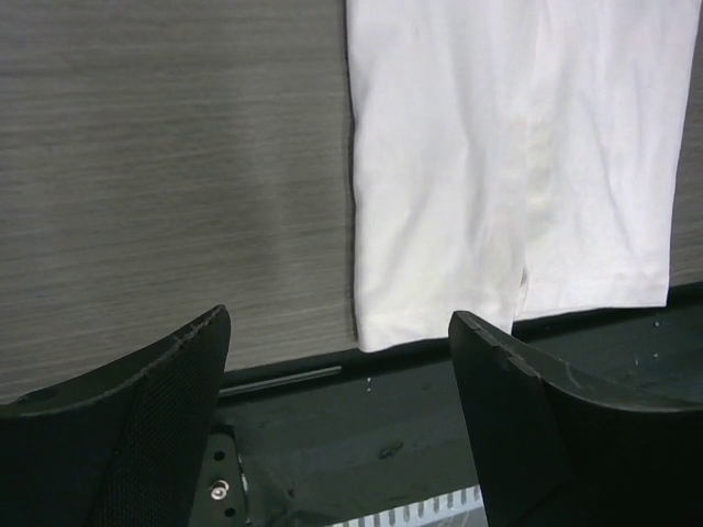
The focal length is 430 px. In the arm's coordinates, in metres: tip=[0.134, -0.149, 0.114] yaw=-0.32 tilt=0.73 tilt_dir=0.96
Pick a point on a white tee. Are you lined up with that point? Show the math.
White tee: pixel (521, 121)
Where the gripper would land, going straight down: (299, 267)
Error right in the image ≈ 0.131 m
Error up in the image ≈ 0.084 m
Image right, in the arm's axes = (cos(yaw), sin(yaw)) = (cos(-0.32), sin(-0.32)) = (0.949, -0.315)
Image up, in the arm's axes = (-sin(yaw), cos(yaw)) = (0.315, 0.949)
Move = error right × image right + error up × image up = 0.131 × (0.949, -0.315) + 0.084 × (0.315, 0.949) = (0.151, 0.038) m
New position = tip + move = (0.134, -0.149) + (0.151, 0.038) = (0.285, -0.111) m
Distance to move = √(0.151² + 0.038²) = 0.156 m
Lined up (within 0.02 m)? 0.156 ≥ 0.02, so no
